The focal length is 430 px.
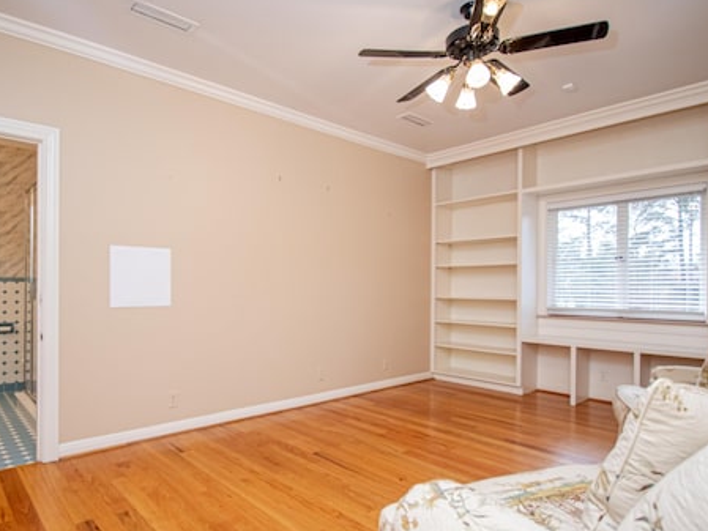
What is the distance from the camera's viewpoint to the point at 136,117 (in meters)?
3.25

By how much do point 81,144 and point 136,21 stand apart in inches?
36.0

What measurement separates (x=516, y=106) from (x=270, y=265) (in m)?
2.80

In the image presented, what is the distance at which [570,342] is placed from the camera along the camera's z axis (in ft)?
15.4

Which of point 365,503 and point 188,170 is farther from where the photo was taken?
point 188,170

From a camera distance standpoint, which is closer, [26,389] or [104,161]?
[104,161]

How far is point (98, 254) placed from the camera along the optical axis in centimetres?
300

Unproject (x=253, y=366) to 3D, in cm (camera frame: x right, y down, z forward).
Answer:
(-95, 95, 388)

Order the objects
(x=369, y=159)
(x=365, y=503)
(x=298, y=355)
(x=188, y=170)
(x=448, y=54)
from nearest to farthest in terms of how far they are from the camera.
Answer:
(x=365, y=503) < (x=448, y=54) < (x=188, y=170) < (x=298, y=355) < (x=369, y=159)

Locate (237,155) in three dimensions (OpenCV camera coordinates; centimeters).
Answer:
(-107, -99, 387)

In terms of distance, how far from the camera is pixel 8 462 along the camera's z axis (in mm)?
2641

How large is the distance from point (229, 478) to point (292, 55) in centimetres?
304

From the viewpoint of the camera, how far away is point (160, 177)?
3351 mm

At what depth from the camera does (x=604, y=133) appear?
4889mm

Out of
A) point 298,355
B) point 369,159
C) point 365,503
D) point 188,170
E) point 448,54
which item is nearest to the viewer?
point 365,503

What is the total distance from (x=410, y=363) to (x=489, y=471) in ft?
8.79

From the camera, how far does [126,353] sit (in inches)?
122

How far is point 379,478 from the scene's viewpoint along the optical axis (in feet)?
8.81

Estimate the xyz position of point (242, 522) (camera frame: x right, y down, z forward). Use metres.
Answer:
(-0.58, 1.33, 2.10)

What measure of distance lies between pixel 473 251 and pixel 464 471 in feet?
11.4

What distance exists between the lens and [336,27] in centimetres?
298

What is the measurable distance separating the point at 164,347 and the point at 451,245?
13.1 feet

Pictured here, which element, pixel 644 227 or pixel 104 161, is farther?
pixel 644 227
